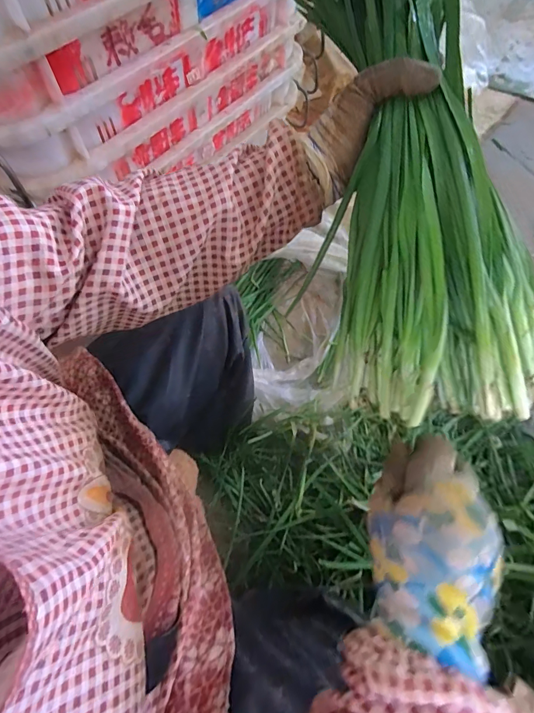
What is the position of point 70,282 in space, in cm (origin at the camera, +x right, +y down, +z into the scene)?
(-13.5, -5.4, 24.0)

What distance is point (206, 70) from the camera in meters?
0.529

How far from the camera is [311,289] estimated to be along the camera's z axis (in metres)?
0.961

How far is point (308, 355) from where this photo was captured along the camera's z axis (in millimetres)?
889

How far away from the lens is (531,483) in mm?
687

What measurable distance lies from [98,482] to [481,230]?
1.064 ft

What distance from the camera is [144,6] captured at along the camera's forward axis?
37.8 centimetres

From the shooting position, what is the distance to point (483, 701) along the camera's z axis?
21.8 cm

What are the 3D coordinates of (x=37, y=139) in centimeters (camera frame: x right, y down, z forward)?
(-27.1, -25.9, 38.4)

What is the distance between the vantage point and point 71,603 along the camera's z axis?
18.5 cm

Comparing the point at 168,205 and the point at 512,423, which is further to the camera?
the point at 512,423

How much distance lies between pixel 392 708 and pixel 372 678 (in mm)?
14

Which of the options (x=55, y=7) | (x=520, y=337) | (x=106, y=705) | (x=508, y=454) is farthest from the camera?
(x=508, y=454)

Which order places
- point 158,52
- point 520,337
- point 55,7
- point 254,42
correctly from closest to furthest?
point 520,337 → point 55,7 → point 158,52 → point 254,42

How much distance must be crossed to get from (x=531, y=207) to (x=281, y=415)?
3.107ft

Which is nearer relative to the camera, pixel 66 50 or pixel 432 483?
pixel 432 483

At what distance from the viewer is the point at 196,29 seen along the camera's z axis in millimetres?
445

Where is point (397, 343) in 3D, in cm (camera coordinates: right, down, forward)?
(9.2, -1.5, 27.6)

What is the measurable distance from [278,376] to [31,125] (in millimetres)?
626

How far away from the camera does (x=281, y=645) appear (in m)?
0.391

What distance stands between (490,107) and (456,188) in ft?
4.448

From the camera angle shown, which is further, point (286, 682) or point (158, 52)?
point (158, 52)

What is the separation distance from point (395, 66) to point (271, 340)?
2.264ft
